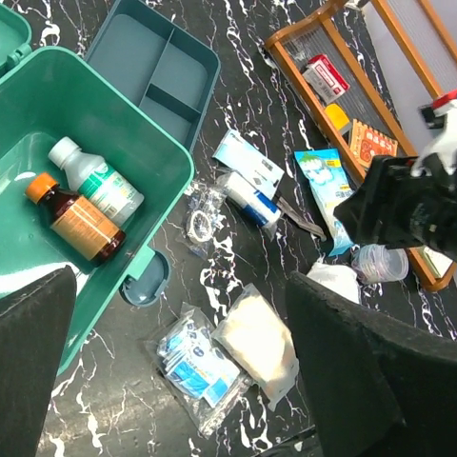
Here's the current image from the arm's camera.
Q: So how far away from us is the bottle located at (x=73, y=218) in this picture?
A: 341 mm
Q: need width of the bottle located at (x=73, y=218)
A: 41 mm
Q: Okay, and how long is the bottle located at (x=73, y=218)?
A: 99 mm
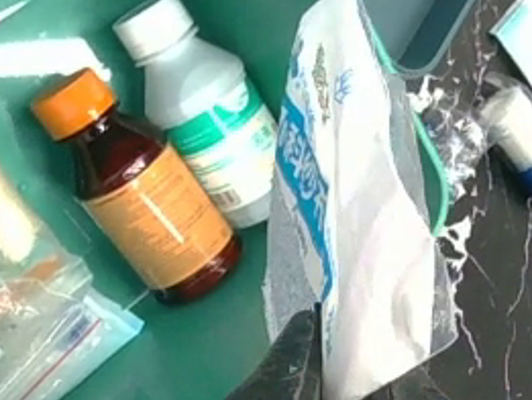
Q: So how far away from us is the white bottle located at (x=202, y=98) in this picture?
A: 321 mm
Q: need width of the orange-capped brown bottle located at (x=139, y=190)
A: 40 mm
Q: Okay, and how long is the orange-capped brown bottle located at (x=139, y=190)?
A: 100 mm
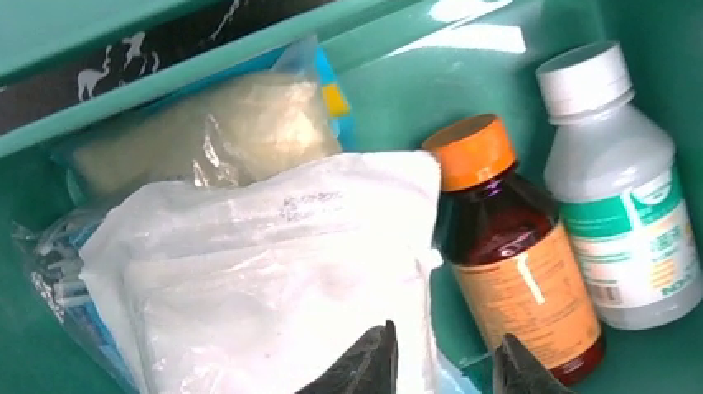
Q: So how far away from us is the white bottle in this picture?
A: 215 mm
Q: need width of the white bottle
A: 40 mm
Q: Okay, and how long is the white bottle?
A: 102 mm
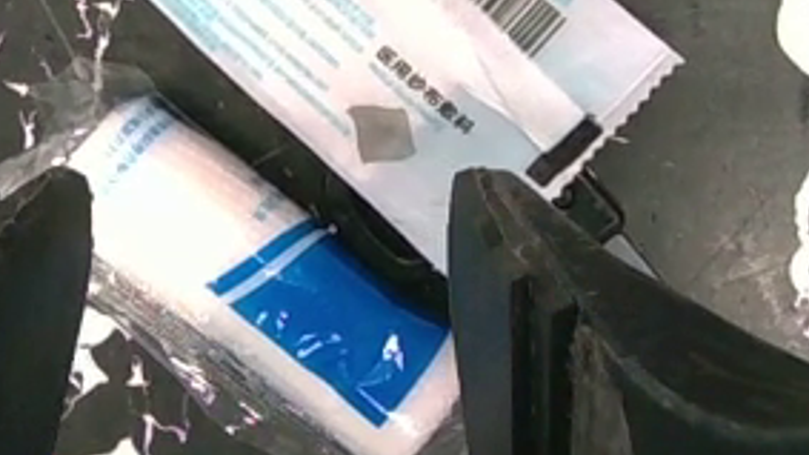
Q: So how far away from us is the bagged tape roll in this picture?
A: 204 mm
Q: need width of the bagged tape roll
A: 28 mm
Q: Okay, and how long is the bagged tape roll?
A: 82 mm
